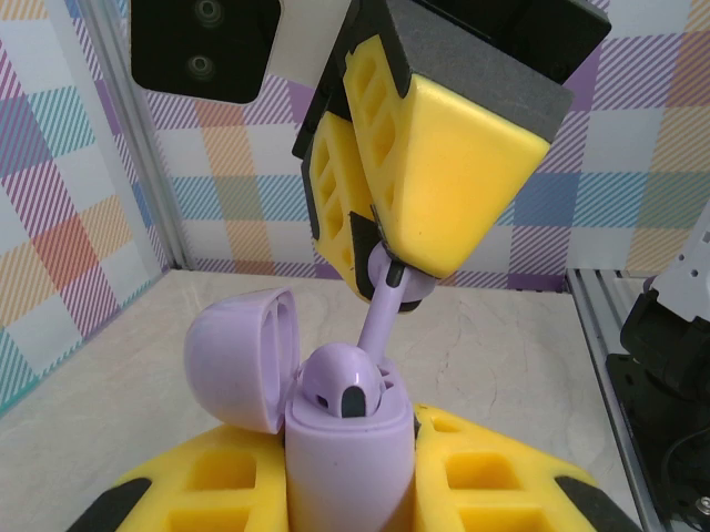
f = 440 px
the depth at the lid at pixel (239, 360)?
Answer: 60 mm
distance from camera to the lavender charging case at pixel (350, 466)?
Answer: 58 mm
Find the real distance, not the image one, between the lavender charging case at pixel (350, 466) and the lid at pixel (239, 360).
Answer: 21 mm
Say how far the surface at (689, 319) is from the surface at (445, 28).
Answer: 362 mm
